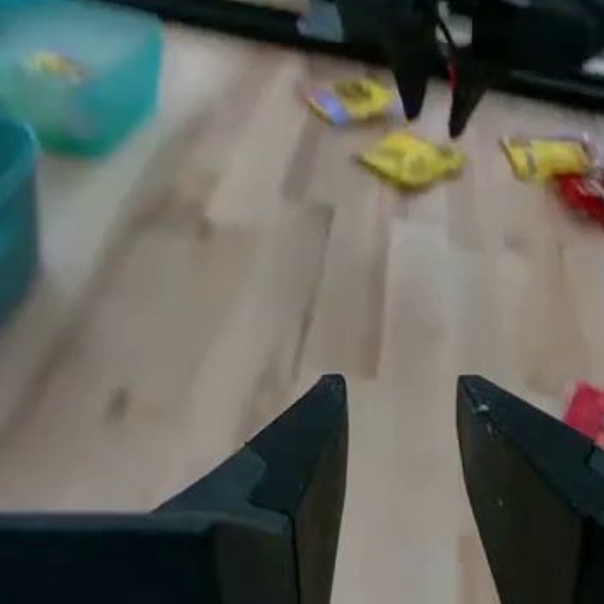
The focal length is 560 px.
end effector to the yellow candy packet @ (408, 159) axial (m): 0.38
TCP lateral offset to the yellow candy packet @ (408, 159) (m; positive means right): +0.03
